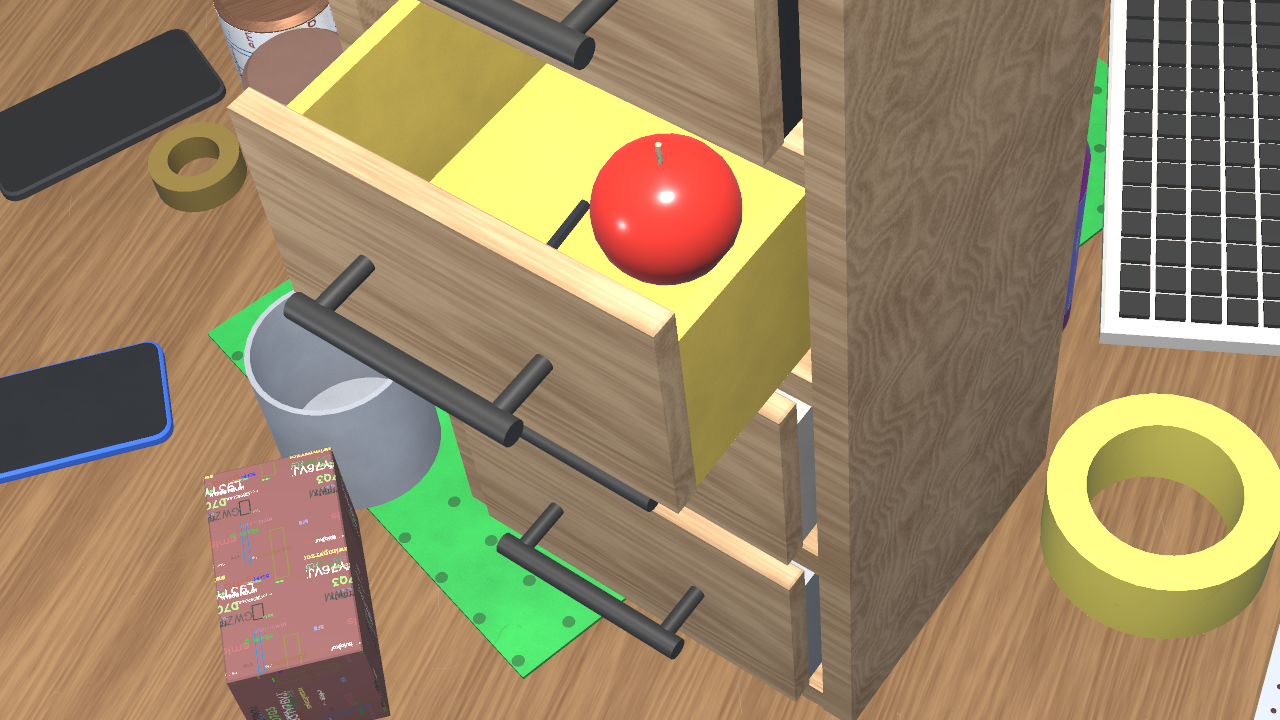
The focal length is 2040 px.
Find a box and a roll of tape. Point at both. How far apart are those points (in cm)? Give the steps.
Box: pixel (294, 592), depth ≈ 98.5 cm
Roll of tape: pixel (1180, 456), depth ≈ 104.1 cm
Gap in the image plane ≈ 44.8 cm
Depth gap = 104.1 - 98.5 = 5.6 cm
Total distance = √(gap in the image plane² + depth gap²) = √(44.8² + 5.6²) = 45.1 cm
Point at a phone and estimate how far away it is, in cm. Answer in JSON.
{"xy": [103, 112], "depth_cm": 127.6}
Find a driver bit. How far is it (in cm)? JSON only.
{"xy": [569, 224], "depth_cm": 82.4}
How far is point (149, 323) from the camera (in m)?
1.183
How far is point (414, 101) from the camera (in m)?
0.815
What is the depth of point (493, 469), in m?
1.011
